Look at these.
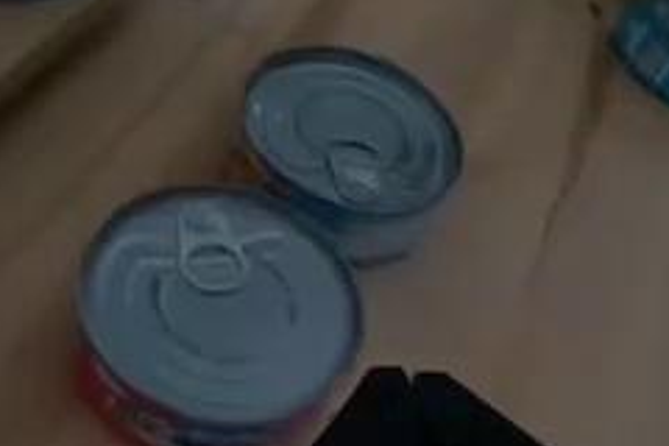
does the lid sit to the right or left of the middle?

left

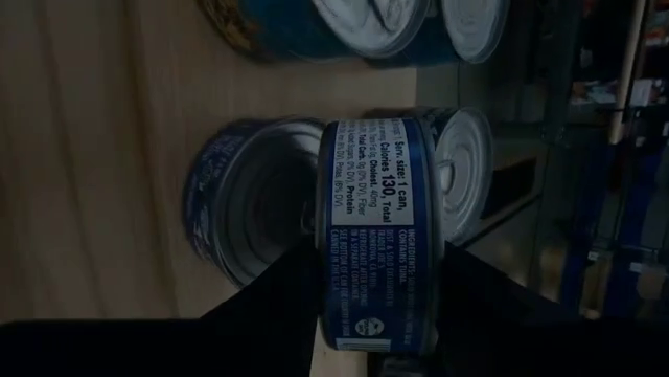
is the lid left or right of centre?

right

